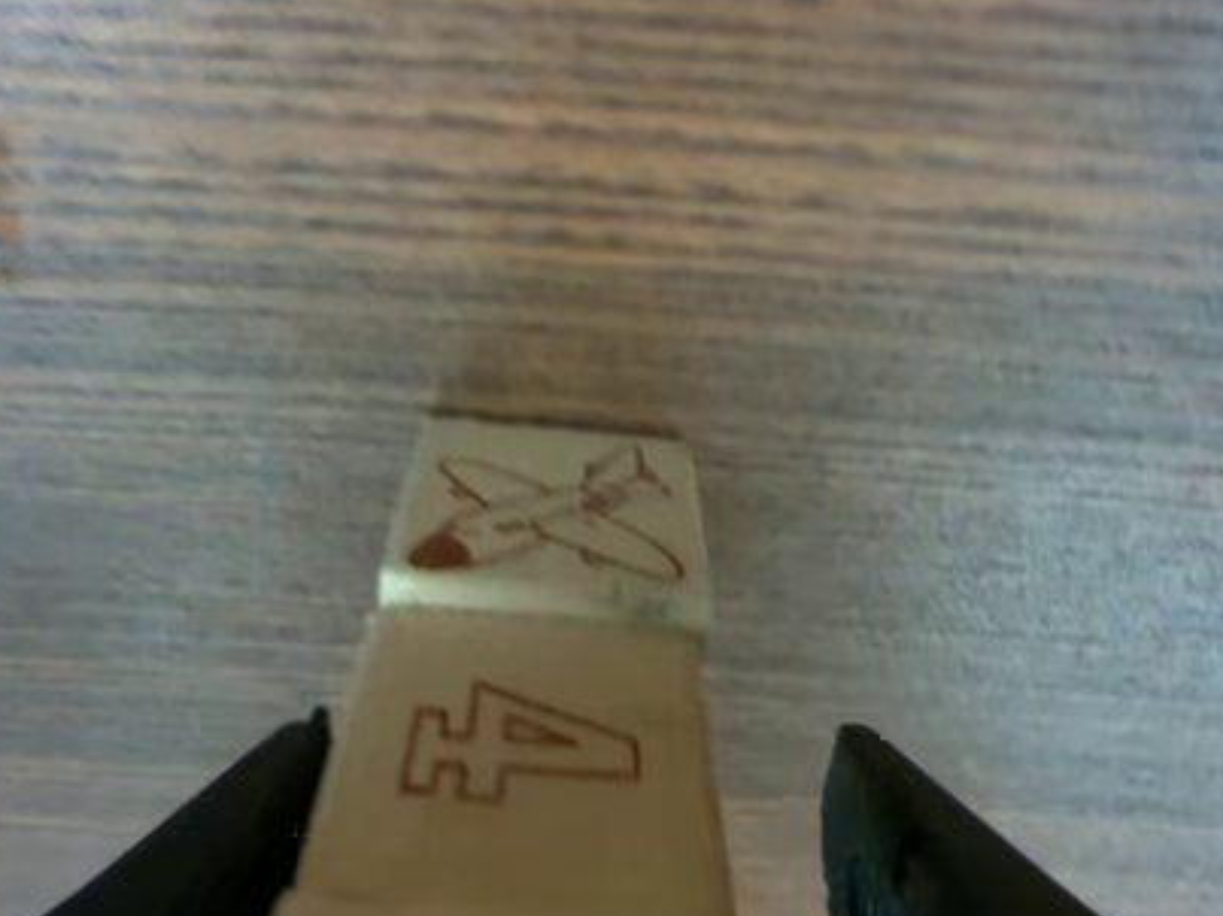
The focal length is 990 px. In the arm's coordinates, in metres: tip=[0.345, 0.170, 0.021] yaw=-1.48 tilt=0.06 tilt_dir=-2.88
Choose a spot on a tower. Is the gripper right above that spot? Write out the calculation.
Tower: pixel (526, 717)
Going straight down, the gripper lands at: (577, 566)
Offset right in the picture ≈ -0.004 m
Offset up in the picture ≈ 0.017 m (measured parallel to the ground, though from here the point appears below the landing spot)
Picture right, in the arm's axes = (cos(yaw), sin(yaw)) = (cos(-1.48), sin(-1.48)) = (0.091, -0.996)
Picture up, in the arm's axes = (-sin(yaw), cos(yaw)) = (0.996, 0.091)
Move = offset right × picture right + offset up × picture up = -0.004 × (0.091, -0.996) + 0.017 × (0.996, 0.091) = (0.017, 0.006) m
Goal = tip + move = (0.345, 0.170) + (0.017, 0.006) = (0.362, 0.176) m
Distance to move = √(0.017² + 0.006²) = 0.018 m
Lined up (within 0.02 m)? 0.018 < 0.02, so yes
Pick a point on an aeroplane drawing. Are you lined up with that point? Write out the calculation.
Aeroplane drawing: pixel (541, 523)
Going straight down, the gripper lands at: (577, 566)
Offset right in the picture ≈ -0.004 m
Offset up in the picture ≈ 0.020 m
Picture right, in the arm's axes = (cos(yaw), sin(yaw)) = (cos(-1.48), sin(-1.48)) = (0.091, -0.996)
Picture up, in the arm's axes = (-sin(yaw), cos(yaw)) = (0.996, 0.091)
Move = offset right × picture right + offset up × picture up = -0.004 × (0.091, -0.996) + 0.020 × (0.996, 0.091) = (0.020, 0.006) m
Goal = tip + move = (0.345, 0.170) + (0.020, 0.006) = (0.365, 0.176) m
Distance to move = √(0.020² + 0.006²) = 0.021 m
Lined up (within 0.02 m)? 0.021 ≥ 0.02, so no
